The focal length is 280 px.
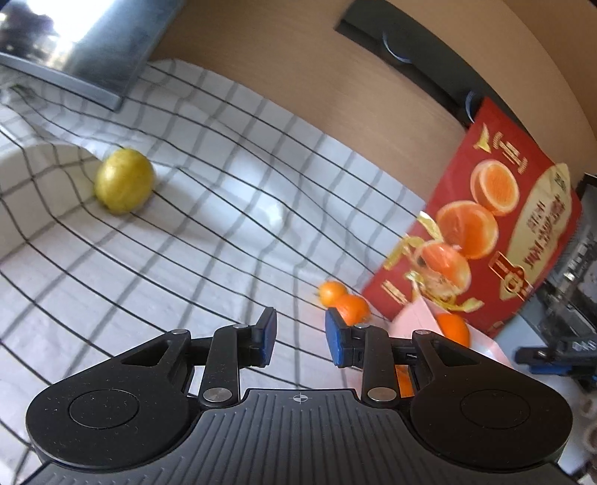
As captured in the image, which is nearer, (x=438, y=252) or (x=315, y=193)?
(x=438, y=252)

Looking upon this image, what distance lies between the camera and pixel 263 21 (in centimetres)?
28.9

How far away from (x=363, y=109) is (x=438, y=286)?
0.857 ft

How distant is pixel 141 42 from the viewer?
179mm

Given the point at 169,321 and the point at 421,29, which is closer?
the point at 169,321

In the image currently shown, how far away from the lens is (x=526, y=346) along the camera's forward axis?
327 millimetres

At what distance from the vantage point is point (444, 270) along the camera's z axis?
33.1 centimetres

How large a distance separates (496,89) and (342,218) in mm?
338

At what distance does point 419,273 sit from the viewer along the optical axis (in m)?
0.348

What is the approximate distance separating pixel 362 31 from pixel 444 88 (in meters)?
0.142

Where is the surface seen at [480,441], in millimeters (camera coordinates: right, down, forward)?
(39, 42, 39)

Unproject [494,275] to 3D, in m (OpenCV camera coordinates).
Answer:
(0.272, 0.040, 0.318)

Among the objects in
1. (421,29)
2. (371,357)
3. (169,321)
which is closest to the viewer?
(371,357)

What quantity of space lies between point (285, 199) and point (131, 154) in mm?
181

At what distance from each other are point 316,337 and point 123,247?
19.4 centimetres

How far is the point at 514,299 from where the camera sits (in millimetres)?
325

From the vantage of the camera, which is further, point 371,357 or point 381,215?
point 381,215

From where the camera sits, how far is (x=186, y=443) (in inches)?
1.71

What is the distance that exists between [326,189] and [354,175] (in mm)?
45

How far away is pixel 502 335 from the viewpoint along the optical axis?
15.27 inches

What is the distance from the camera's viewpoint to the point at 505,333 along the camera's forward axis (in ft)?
1.256

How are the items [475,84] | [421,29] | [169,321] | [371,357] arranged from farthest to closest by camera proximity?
1. [475,84]
2. [421,29]
3. [169,321]
4. [371,357]

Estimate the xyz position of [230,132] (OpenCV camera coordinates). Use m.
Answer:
(-0.084, -0.141, 0.317)
